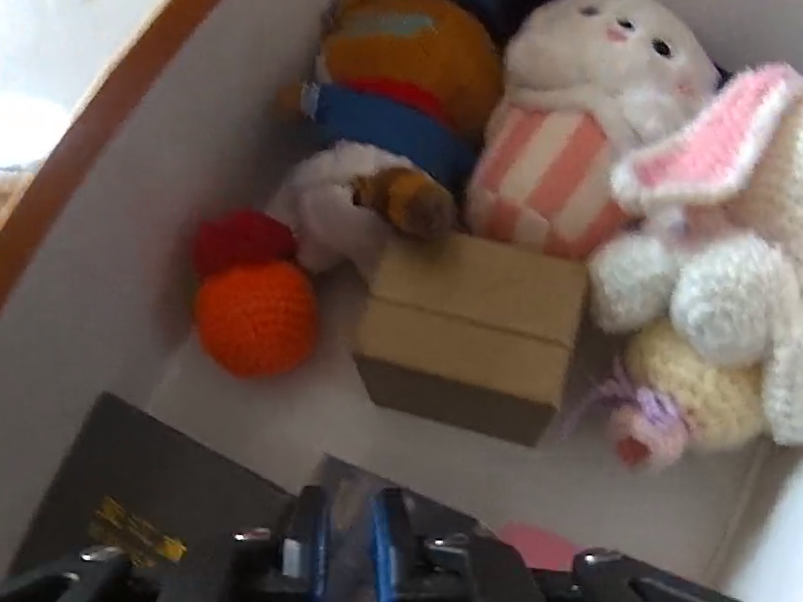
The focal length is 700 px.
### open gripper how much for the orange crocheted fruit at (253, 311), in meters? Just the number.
0.040

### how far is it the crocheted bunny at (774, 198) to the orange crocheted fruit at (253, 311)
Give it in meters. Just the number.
0.159

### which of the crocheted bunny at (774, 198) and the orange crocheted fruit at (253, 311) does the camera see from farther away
orange crocheted fruit

